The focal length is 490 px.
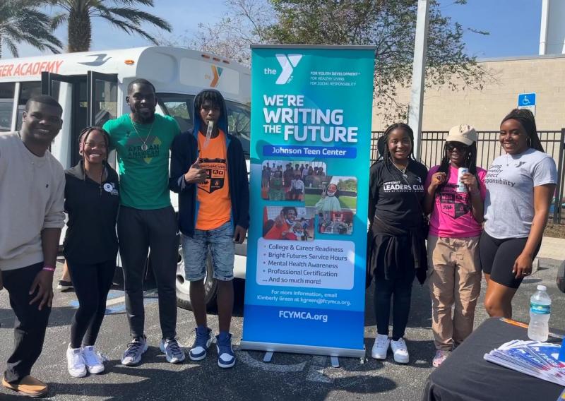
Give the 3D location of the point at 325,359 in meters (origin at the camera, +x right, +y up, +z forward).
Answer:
(0.34, -1.28, 3.94)

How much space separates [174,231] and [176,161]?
0.54 metres

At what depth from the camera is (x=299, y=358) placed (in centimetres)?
395

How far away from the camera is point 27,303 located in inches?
123

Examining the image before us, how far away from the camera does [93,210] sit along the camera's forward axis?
3.44 metres

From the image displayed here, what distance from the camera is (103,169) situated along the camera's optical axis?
3.58 meters

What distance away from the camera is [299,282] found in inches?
158

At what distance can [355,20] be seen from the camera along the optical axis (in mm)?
10805

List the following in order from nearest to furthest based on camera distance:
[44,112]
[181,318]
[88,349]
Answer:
1. [44,112]
2. [88,349]
3. [181,318]

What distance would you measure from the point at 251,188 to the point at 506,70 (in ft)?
54.3

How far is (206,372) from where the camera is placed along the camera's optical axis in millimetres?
3676

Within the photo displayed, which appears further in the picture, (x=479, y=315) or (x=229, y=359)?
(x=479, y=315)

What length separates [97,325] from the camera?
3682 millimetres

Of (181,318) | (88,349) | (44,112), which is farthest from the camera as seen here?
(181,318)

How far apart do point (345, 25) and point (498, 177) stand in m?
8.25

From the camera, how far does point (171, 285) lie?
3.86 m

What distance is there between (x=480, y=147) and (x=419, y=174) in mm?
14314

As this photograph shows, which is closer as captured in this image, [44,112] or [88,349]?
[44,112]

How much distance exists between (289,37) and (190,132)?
317 inches

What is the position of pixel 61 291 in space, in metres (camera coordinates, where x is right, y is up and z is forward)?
(-2.55, -1.05, 5.64)

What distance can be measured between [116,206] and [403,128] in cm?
226

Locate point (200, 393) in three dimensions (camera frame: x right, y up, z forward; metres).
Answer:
(-0.56, -1.32, 3.36)
